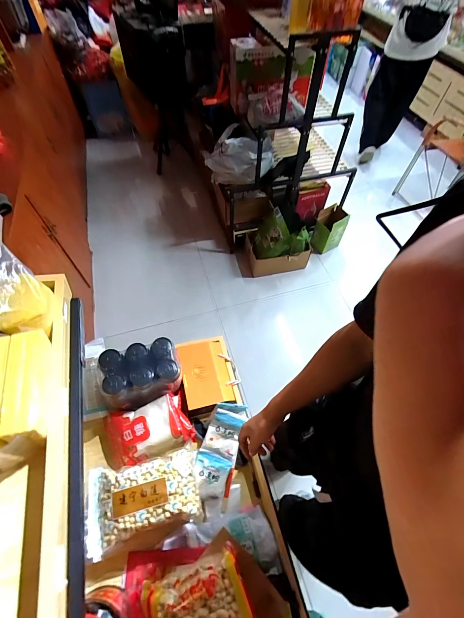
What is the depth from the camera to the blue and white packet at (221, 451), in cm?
73.8
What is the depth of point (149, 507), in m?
0.571
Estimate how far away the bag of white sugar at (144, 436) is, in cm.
73.3
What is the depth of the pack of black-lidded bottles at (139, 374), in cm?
75.6
